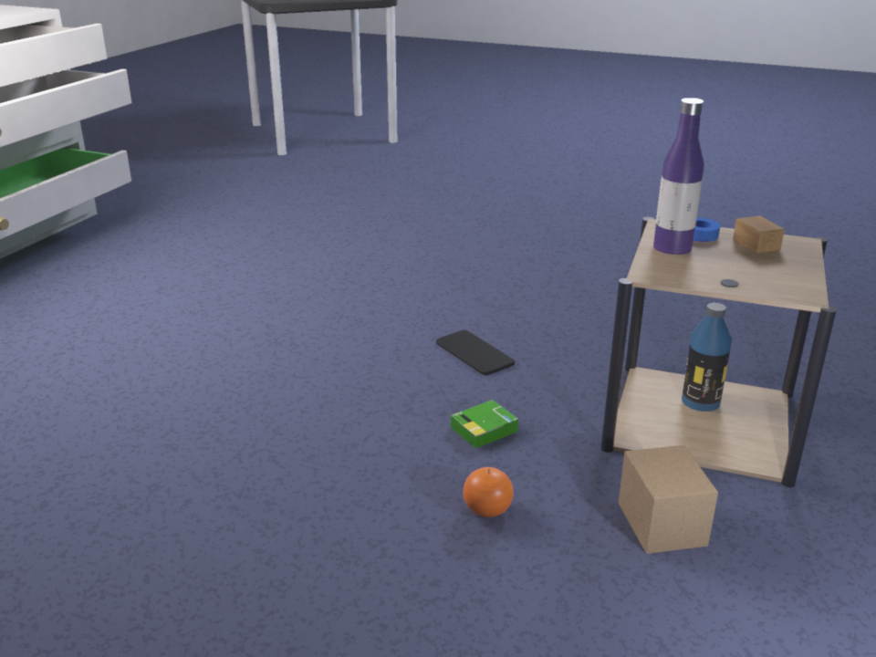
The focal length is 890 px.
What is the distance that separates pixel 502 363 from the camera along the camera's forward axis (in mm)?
1656

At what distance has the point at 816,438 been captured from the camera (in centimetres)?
145.9

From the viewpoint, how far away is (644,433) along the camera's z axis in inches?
57.34

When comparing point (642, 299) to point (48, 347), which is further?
point (48, 347)

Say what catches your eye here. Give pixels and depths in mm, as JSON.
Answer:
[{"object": "box", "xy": [667, 498], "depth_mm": 1174}]

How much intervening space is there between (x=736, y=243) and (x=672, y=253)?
0.124 m

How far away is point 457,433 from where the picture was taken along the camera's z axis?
1.467 metres

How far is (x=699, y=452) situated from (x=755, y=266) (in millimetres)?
305

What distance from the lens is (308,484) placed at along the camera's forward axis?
134.9 cm

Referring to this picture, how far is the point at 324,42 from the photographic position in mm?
4601

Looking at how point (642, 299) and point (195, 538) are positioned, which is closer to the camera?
point (195, 538)

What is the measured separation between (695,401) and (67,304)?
4.257 ft

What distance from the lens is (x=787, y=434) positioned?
1455 millimetres

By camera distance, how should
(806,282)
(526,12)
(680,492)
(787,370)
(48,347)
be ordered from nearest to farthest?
(680,492)
(806,282)
(787,370)
(48,347)
(526,12)

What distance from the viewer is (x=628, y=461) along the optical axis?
4.117ft

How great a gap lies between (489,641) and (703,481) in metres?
0.366

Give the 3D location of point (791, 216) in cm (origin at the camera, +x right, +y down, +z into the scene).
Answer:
(94.3, -29.8, 236.7)

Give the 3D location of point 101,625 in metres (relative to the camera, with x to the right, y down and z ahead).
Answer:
(-0.416, 0.368, 1.099)
